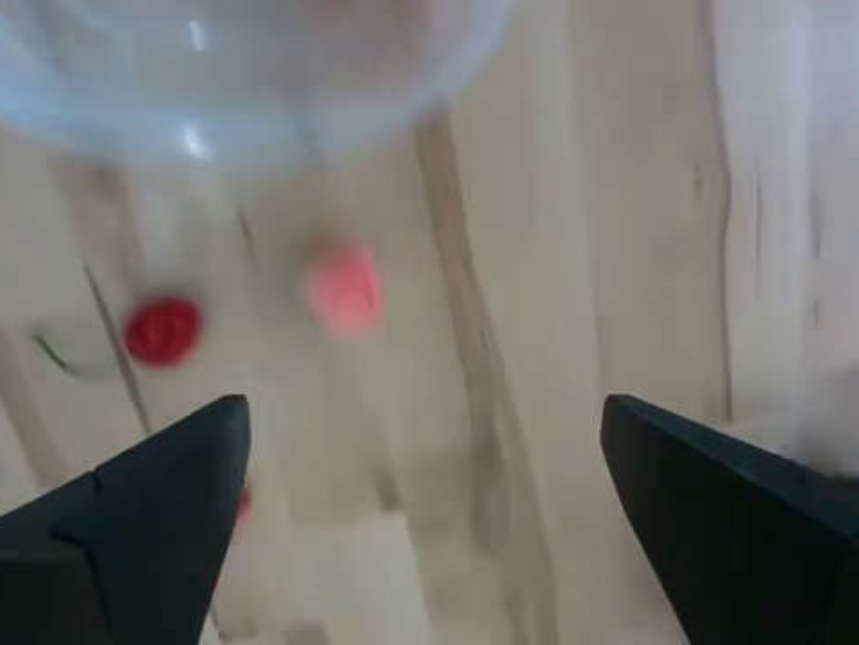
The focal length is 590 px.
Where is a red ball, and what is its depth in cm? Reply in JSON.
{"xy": [165, 323], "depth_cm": 18.7}
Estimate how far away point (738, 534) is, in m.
0.073
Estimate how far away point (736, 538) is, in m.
0.074
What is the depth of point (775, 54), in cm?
20.4
